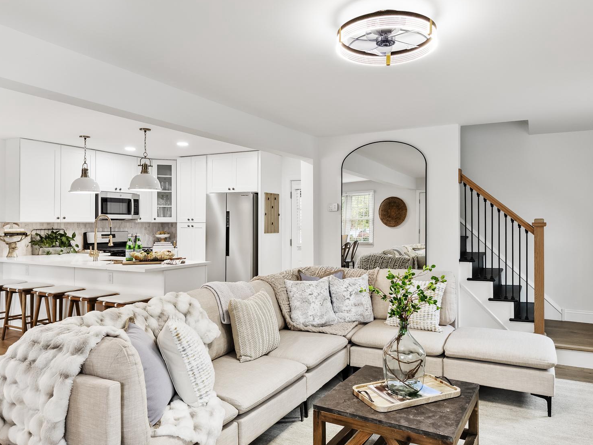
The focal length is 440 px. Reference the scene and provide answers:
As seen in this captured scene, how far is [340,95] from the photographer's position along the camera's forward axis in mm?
3657

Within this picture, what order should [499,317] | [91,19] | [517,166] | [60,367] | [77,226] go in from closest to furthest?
[60,367]
[91,19]
[499,317]
[517,166]
[77,226]

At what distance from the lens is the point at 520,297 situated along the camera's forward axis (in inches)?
210

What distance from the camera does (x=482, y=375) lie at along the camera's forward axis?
3.23 meters

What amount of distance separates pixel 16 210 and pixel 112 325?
15.2 feet

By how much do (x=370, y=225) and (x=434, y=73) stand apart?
240 centimetres

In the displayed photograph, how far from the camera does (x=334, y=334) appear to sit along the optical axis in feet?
12.0

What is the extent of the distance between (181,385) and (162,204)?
5.70m

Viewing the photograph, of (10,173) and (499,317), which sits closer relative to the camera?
(499,317)

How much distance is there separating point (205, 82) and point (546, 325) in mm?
4449

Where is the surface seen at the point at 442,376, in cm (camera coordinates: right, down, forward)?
(110, 116, 330)

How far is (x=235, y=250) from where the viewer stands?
22.8 ft

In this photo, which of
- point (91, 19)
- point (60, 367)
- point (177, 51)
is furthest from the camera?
point (177, 51)

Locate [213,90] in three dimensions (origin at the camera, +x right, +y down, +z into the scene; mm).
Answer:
(-667, -1065, 3578)

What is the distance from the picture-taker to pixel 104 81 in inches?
118

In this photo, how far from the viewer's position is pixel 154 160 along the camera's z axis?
7505 millimetres

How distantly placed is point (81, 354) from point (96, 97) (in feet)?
5.89

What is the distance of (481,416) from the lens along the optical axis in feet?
9.99

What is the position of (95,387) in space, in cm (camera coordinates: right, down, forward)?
(-78, 64, 175)

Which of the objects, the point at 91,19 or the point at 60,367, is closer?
the point at 60,367

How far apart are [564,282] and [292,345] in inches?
149

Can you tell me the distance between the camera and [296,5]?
213cm

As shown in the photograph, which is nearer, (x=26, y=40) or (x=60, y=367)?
(x=60, y=367)
